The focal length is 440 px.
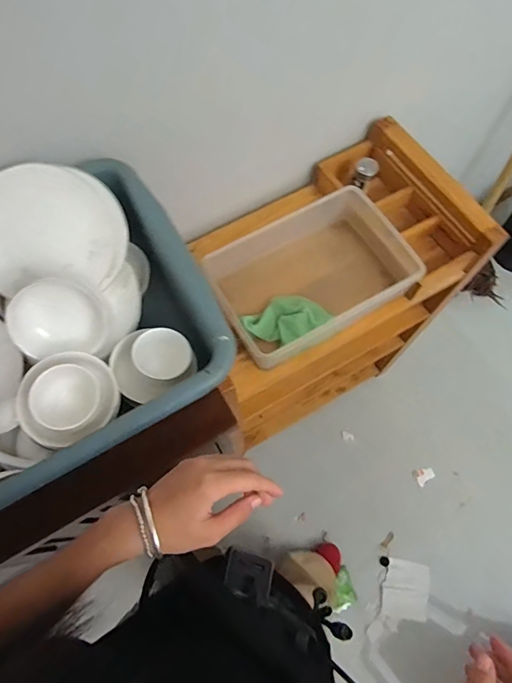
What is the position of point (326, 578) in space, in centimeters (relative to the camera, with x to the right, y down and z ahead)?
(20.2, 68.5, 131.0)

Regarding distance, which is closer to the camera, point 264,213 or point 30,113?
point 30,113

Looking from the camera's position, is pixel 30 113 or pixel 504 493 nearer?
pixel 30 113

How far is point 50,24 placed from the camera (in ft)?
1.686

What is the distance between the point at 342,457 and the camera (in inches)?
60.26

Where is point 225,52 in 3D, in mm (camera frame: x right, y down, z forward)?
(-57, -538, 803)

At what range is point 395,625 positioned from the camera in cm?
137.8

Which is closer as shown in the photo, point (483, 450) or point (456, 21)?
point (456, 21)

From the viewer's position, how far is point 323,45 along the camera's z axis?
3.092ft

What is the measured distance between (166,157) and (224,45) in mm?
224

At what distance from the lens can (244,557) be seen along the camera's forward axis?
493mm

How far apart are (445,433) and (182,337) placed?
129.0cm

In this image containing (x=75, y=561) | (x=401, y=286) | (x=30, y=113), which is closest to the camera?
(x=75, y=561)

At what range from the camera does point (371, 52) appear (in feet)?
3.300

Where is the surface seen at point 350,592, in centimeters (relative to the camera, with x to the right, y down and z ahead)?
(28.7, 76.5, 138.7)

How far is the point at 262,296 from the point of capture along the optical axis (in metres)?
0.935

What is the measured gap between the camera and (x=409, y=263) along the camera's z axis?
835 millimetres

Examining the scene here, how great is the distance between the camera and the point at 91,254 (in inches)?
23.62

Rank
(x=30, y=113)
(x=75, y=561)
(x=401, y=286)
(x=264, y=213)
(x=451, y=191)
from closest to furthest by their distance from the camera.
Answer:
1. (x=75, y=561)
2. (x=30, y=113)
3. (x=401, y=286)
4. (x=451, y=191)
5. (x=264, y=213)

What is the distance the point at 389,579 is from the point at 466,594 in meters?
0.290

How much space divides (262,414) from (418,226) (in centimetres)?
62.7

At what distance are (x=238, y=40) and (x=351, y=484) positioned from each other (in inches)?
51.28

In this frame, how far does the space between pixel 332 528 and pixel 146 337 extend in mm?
1154
